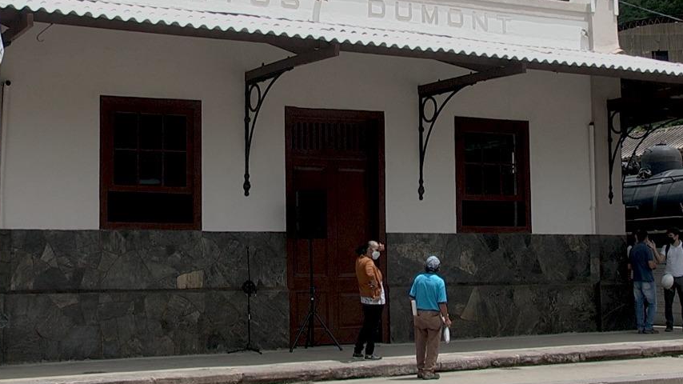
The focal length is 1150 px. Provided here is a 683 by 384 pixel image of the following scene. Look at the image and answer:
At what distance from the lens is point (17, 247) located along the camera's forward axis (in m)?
12.7

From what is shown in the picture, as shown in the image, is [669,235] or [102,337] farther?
[669,235]

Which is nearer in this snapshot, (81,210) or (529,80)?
(81,210)

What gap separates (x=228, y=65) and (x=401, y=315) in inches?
157

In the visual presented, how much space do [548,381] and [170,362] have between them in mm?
4139

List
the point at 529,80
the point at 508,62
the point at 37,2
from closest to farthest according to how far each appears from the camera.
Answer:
the point at 37,2 → the point at 508,62 → the point at 529,80

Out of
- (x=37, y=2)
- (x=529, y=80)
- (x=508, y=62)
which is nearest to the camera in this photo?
(x=37, y=2)

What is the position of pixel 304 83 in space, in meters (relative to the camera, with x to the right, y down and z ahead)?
(-0.48, -1.39, 14.71)

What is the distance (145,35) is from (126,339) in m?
3.60

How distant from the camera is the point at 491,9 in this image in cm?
1665

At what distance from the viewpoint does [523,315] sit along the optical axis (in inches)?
629

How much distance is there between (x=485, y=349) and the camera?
559 inches

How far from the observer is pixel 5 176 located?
12.8 m

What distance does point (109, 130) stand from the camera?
1343cm

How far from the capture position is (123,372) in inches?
461

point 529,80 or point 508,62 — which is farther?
point 529,80

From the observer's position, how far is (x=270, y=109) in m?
14.5

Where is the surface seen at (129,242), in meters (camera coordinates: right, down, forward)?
(-2.47, 0.58, 13.37)

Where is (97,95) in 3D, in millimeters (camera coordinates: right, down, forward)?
(-2865, -1129, 13369)

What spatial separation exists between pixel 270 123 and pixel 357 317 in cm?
280

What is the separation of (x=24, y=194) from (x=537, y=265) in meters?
7.21

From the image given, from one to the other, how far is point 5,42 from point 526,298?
25.8 ft

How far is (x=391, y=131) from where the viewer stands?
50.1 ft
